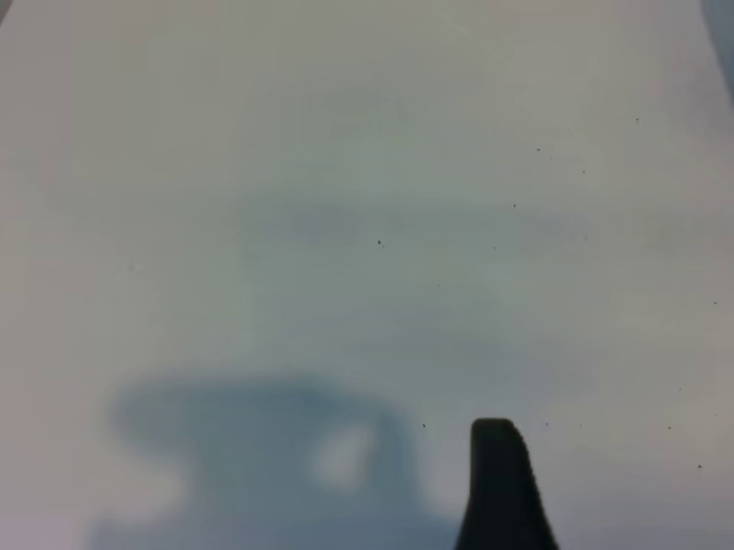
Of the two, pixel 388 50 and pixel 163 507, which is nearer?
pixel 163 507

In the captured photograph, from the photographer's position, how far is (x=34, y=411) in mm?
198

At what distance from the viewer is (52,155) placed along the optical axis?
23.2 centimetres

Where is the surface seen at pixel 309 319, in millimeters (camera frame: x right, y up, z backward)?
(-24, -22, -215)

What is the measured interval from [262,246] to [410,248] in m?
0.06

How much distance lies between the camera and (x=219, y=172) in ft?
0.77

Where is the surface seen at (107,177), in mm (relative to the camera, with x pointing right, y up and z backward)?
(-103, 32, -230)

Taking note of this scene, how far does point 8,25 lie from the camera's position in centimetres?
25.1

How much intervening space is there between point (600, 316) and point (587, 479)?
5.9 cm

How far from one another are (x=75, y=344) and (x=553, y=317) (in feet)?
0.56

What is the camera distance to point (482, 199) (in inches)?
9.28

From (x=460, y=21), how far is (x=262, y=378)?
0.574 ft

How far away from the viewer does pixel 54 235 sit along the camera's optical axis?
0.22 m

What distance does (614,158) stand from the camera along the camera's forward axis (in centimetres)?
24.6

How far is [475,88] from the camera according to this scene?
0.25m

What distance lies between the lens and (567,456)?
0.665 ft

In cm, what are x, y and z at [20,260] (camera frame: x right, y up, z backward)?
(-12.9, 0.0, -21.7)

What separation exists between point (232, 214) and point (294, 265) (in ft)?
0.10

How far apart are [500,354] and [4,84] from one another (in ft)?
0.73
